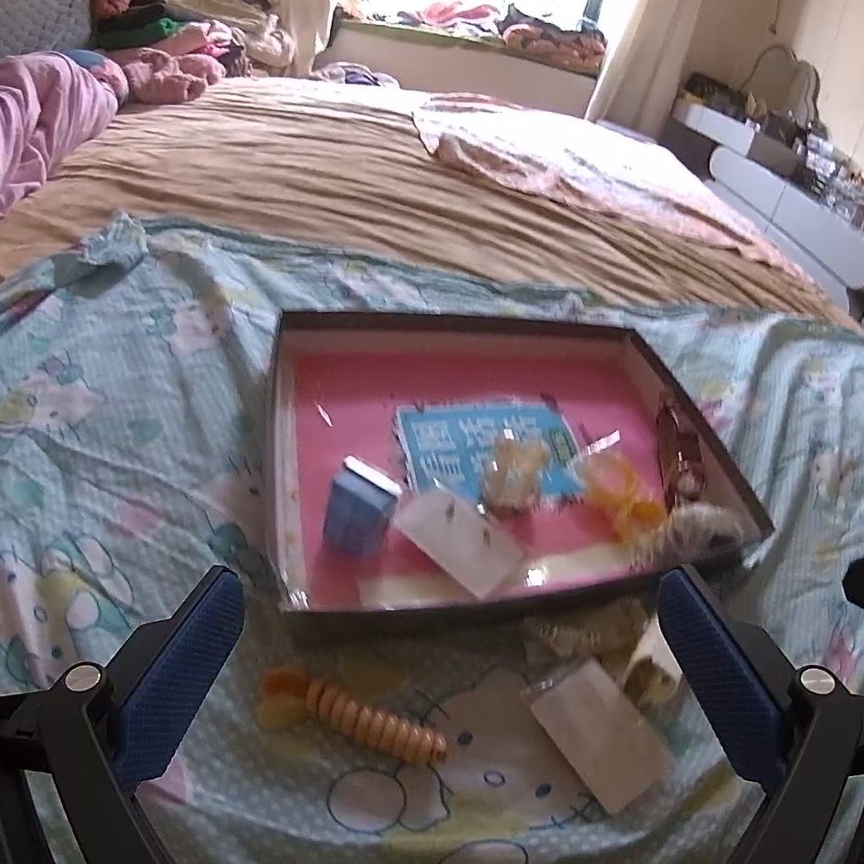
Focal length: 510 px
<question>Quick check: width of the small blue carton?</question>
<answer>0.032 m</answer>
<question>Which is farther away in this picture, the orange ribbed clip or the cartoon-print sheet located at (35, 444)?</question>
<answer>the cartoon-print sheet</answer>
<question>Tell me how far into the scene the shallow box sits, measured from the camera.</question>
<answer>0.357 m</answer>
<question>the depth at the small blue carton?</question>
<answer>0.238 m</answer>
